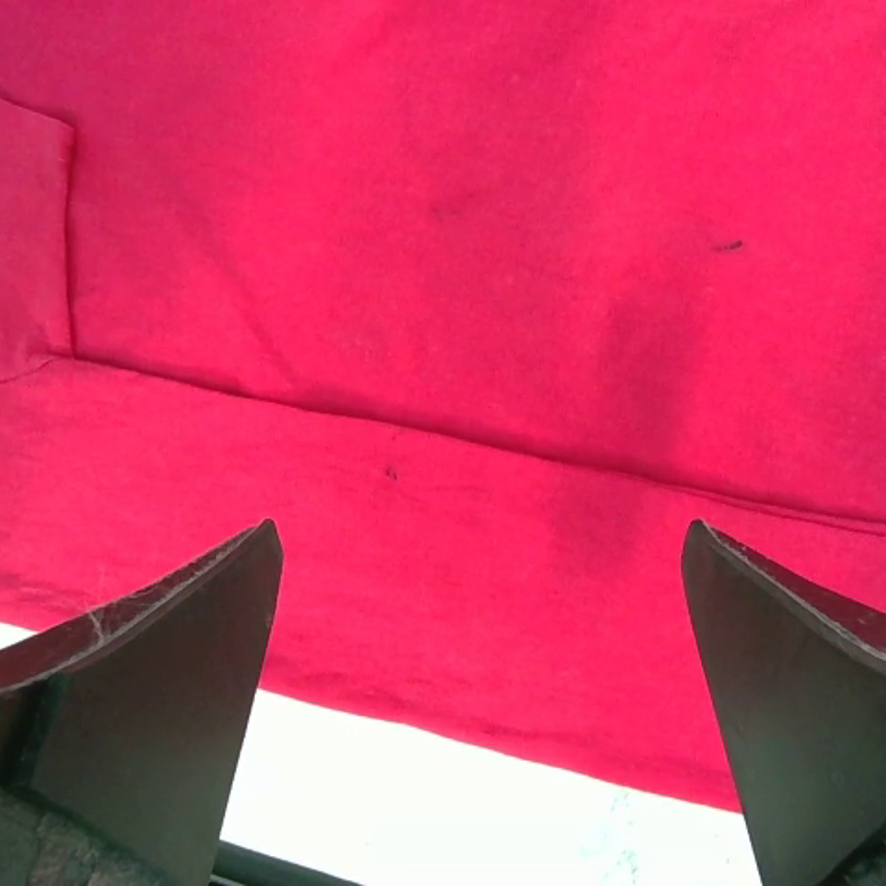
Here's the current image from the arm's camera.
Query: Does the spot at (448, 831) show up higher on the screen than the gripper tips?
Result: No.
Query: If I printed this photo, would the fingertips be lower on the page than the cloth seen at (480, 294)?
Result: Yes.
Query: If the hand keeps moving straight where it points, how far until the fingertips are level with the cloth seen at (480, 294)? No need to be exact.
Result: Approximately 6 in.
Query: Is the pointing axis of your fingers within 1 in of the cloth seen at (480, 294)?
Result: no
